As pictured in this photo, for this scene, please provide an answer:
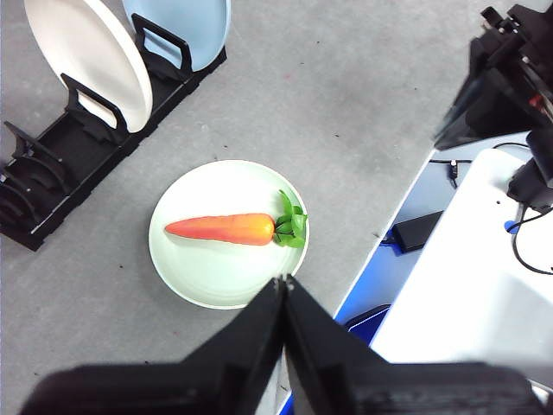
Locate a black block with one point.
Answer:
[416,231]

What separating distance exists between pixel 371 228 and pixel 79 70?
0.455 metres

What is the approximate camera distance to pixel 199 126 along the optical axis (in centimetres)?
59.1

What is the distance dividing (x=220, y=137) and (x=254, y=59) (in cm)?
16.0

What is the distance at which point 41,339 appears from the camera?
1.519 feet

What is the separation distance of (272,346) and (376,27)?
0.692m

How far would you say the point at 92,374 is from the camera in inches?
2.18

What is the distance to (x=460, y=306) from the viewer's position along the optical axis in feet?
1.566

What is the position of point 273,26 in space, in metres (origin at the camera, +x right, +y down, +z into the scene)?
(-0.016, -0.313, 0.678)

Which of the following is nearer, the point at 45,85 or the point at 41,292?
the point at 41,292

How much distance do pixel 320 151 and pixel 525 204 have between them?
11.05 inches

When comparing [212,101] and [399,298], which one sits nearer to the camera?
[399,298]

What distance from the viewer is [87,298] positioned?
48.4 centimetres

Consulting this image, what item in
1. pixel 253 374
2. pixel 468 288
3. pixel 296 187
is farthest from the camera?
pixel 296 187

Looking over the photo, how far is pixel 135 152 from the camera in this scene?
0.572 meters

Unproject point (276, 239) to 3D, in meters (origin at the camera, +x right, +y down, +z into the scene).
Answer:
(-0.009, 0.040, 0.506)

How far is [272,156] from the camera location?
57.0cm

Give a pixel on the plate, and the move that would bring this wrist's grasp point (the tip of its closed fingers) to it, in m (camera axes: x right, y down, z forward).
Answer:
(206, 277), offset (-0.095, 0.060, 0.359)

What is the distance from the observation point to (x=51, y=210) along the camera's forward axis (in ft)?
1.675
